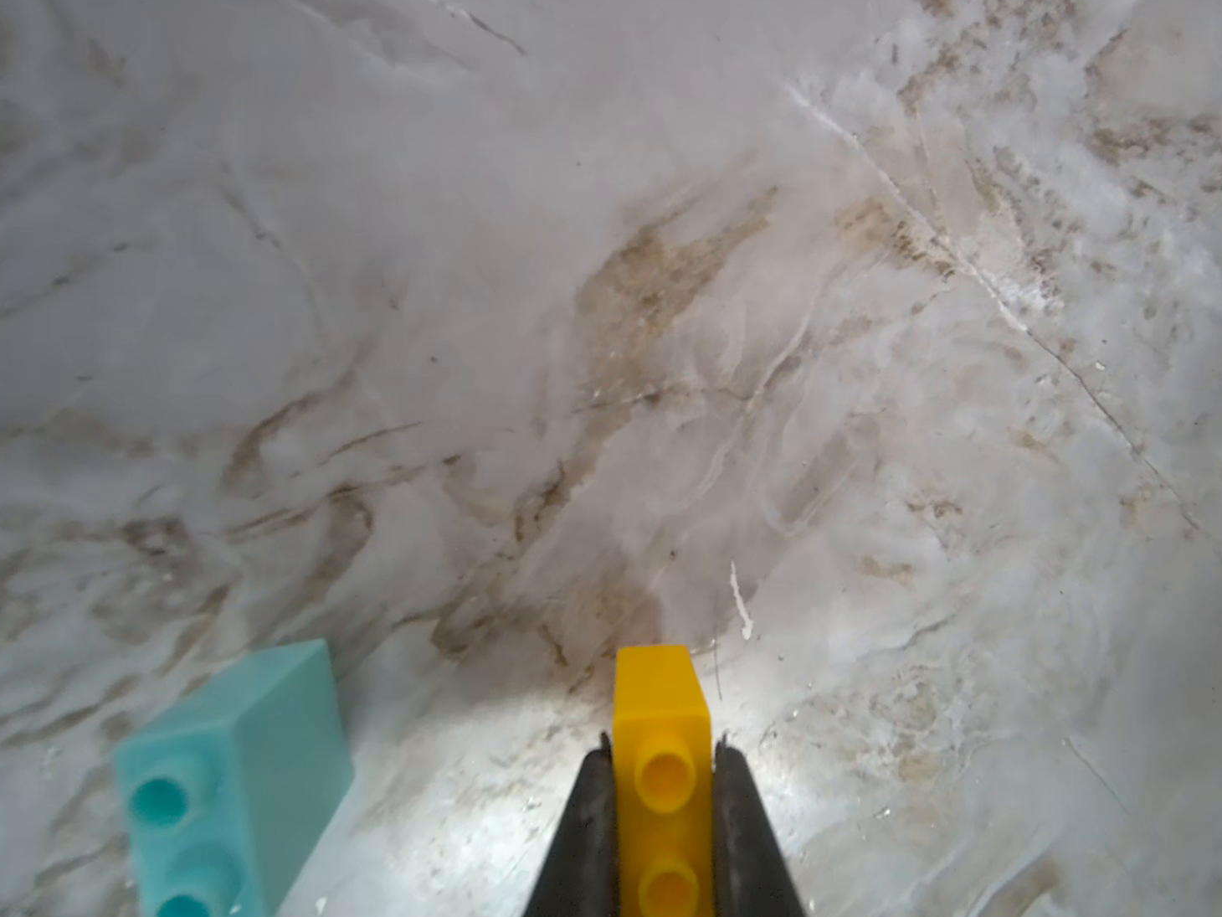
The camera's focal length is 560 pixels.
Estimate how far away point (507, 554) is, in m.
0.13
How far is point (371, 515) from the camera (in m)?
0.12
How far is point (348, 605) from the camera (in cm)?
12.1
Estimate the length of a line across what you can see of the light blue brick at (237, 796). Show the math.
Real span ≈ 4.0 cm
Edge pixels: (127, 817), (351, 775)
Apparent span = √((351 - 127)² + (817 - 775)²) = 228 px
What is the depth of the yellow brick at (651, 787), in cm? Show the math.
Real span ≈ 1.4 cm
Edge pixels: (616, 788), (710, 786)
Apparent span = √((710 - 616)² + (788 - 786)²) = 94 px
Distance from the camera = focal length · real span / apparent span = 560 · 1.4 / 94 = 8.3 cm
